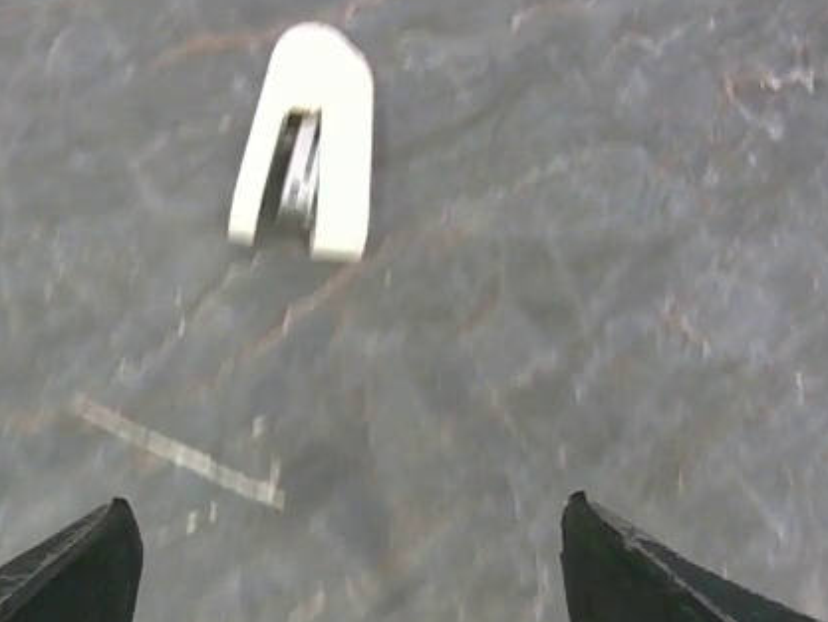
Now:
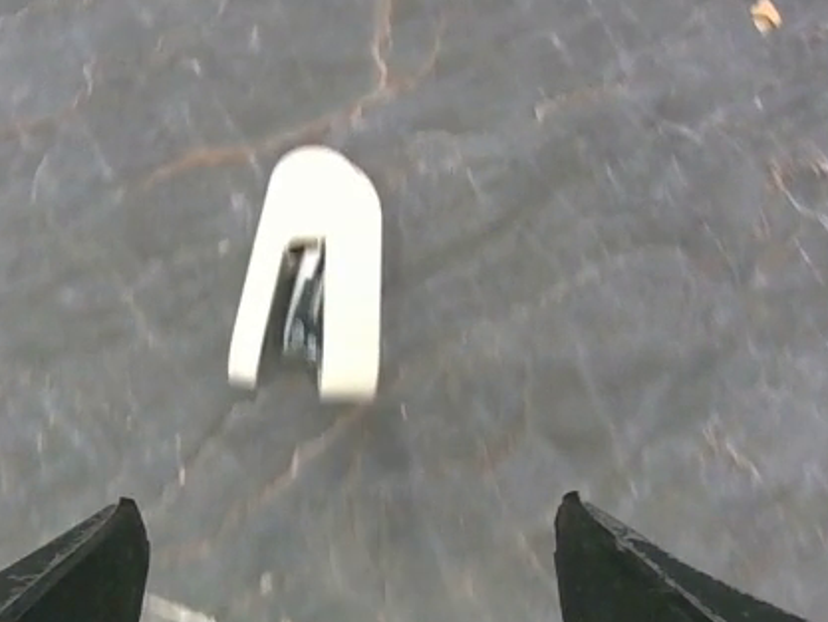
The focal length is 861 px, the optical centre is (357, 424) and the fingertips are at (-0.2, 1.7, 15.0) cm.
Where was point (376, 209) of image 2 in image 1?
[369, 89]
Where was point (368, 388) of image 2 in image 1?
[356, 253]
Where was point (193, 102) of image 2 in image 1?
out of view
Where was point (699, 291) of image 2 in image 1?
[658, 184]
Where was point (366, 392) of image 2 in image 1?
[354, 255]
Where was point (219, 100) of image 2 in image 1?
out of view
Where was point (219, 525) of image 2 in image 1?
[215, 373]
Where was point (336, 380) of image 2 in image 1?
[326, 245]
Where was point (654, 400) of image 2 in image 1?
[616, 278]
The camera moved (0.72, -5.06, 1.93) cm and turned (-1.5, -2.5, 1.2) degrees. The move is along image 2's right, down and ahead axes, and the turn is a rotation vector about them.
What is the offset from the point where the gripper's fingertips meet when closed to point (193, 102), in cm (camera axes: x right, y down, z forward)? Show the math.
In image 1: out of view, so can't triangulate
Depth by eye ≈ 26.4 cm
Right of the camera = (x - centre x) * depth / focal length = (193 - 357) * 26.4 / 861 = -5.0 cm
Down from the camera = (y - centre y) * depth / focal length = (102 - 424) * 26.4 / 861 = -9.9 cm
Offset = (right, down, depth) - fingertips = (-5.0, -9.9, 26.4) - (-0.2, 1.7, 15.0) = (-4.8, -11.6, 11.4) cm
Would the fingertips close on that exact spot? no
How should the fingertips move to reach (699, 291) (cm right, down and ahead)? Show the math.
In image 1: (658, 184)
Lens distortion: small
Corrected for the turn = (658, 184) rotated by (1.5, 2.5, -1.2) degrees = (698, 149)
Parallax in y = 149 - 291 = -142 px
Pixels from centre = 149 - 424 = -275 px
Depth = (focal length * move down - pixels from centre * move ahead) / parallax = (861 * (-5.06) - (-275) * 1.93) / (-142) = (-4356.66 - (-530.75)) / (-142) = -3825.91 / (-142) = 26.9 cm
Right of the camera = (x - centre x) * depth / focal length = (699 - 357) * 26.9 / 861 = 10.7 cm
Down from the camera = (y - centre y) * depth / focal length = (291 - 424) * 26.9 / 861 = -4.2 cm
Offset = (right, down, depth) - fingertips = (10.7, -4.2, 26.9) - (-0.2, 1.7, 15.0) = (10.9, -5.9, 11.9) cm
Would the fingertips close on that exact spot? no
